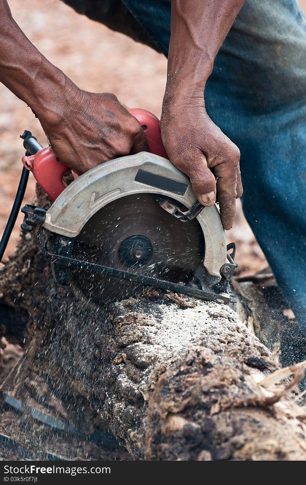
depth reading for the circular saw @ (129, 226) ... 95.5cm
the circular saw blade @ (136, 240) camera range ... 96.0cm
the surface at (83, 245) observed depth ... 94.8cm
